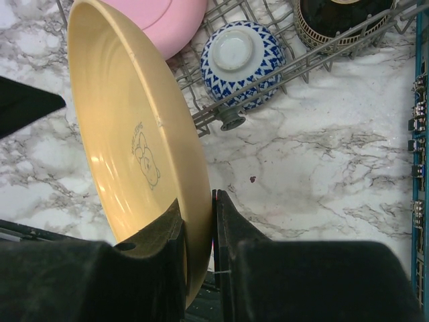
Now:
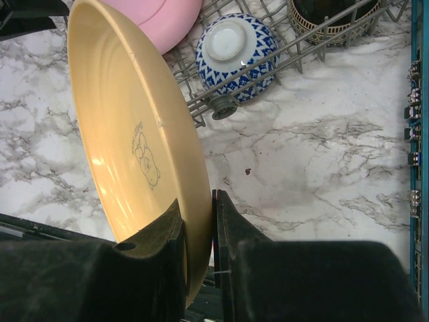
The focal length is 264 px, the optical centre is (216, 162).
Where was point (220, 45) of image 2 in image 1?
[228, 55]
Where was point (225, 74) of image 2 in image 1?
[232, 84]
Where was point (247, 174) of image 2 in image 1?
[252, 181]
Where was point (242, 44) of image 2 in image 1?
[250, 54]
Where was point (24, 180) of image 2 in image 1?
[20, 185]
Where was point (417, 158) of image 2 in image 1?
[422, 170]
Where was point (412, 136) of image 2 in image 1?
[416, 148]
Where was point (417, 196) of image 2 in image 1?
[420, 208]
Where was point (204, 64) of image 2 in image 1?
[210, 72]
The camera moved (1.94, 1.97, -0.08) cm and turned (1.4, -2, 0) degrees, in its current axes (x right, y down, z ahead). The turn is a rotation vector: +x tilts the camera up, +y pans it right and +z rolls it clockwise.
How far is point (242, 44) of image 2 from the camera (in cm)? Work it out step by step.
Match in image 1: (250, 54)
Lens distortion: small
Without the rotation = (250, 54) rotated by (-1.4, 2, 0) degrees = (259, 61)
Parallax in x = 259 − 242 = 17 px
Pixels from centre = 259 − 216 = 43 px
Depth = (focal length × move right − pixels from centre × move ahead) ÷ parallax = (264 × 1.94 − 43 × (-0.08)) ÷ 17 = (512.16 − (-3.44)) ÷ 17 = 515.6 ÷ 17 = 30.3 cm
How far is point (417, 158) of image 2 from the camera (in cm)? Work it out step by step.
Match in image 1: (422, 170)
Lens distortion: small
Without the rotation = (422, 170) rotated by (-1.4, 2, 0) degrees = (437, 177)
Parallax in x = 437 − 417 = 20 px
Pixels from centre = 437 − 216 = 221 px
Depth = (focal length × move right − pixels from centre × move ahead) ÷ parallax = (264 × 1.94 − 221 × (-0.08)) ÷ 20 = (512.16 − (-17.68)) ÷ 20 = 529.84 ÷ 20 = 26.5 cm
